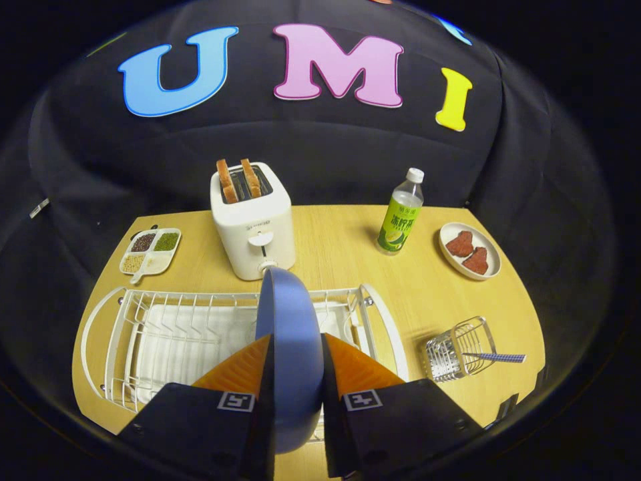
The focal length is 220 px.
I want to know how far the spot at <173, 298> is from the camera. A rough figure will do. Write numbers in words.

three hundred twenty-two millimetres

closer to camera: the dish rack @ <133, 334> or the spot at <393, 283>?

the dish rack @ <133, 334>

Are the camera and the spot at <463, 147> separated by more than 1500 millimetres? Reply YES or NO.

NO

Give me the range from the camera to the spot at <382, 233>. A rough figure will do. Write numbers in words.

four hundred fifty-three millimetres

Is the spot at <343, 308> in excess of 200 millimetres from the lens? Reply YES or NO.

YES

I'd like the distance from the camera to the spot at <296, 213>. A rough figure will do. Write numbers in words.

five hundred seventy-two millimetres

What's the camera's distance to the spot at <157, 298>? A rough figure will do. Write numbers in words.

three hundred thirteen millimetres

